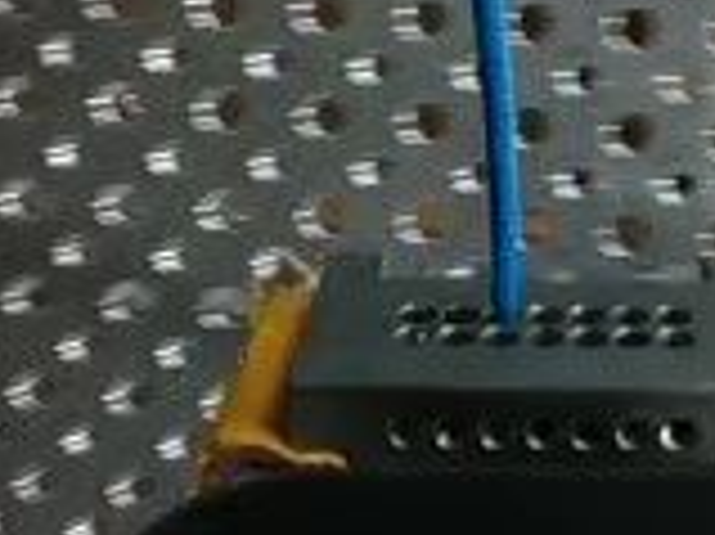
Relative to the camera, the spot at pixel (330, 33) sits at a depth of 270 mm.
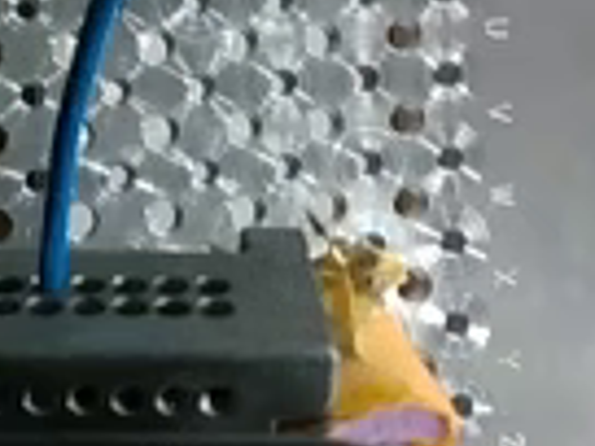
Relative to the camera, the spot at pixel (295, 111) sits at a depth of 332 mm.
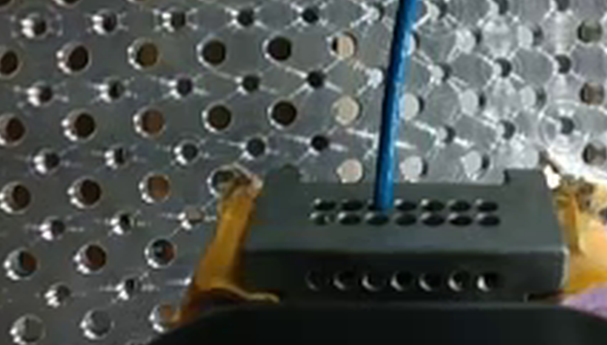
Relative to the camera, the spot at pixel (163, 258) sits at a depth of 289 mm.
